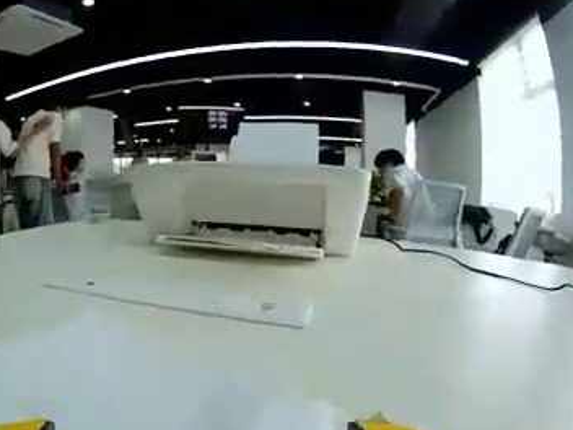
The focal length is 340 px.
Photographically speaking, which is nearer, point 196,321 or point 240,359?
point 240,359

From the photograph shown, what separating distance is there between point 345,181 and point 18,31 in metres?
3.461

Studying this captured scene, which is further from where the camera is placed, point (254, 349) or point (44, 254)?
point (44, 254)

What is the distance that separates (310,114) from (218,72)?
5.840 ft

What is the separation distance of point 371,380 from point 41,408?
0.195 meters

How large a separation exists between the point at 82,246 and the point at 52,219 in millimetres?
2190

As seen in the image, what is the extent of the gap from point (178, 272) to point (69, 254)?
0.708 feet

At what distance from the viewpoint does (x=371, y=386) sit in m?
0.187

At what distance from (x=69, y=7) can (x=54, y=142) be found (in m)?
1.540

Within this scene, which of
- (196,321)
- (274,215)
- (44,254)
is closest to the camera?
(196,321)

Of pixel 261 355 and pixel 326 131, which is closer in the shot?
pixel 261 355

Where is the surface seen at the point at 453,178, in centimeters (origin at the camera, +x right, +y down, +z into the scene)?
(256.2, -63.0, 476.8)

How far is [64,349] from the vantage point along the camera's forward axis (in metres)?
0.183

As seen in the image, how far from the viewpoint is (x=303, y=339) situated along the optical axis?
0.817 feet

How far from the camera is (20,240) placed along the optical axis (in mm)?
575

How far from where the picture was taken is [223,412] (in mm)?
150

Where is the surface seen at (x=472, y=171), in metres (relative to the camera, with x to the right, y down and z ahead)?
(2.574, -0.668, 4.171)

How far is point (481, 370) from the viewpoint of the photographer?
20.8 centimetres

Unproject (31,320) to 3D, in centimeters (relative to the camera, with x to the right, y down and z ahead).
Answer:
(-20.9, 8.3, 21.7)

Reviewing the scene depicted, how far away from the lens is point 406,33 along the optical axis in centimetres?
349.1

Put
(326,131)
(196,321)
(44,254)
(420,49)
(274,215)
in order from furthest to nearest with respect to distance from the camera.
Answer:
(326,131) > (420,49) > (274,215) > (44,254) > (196,321)

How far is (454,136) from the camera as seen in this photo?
186.62 inches

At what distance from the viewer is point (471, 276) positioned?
524 millimetres
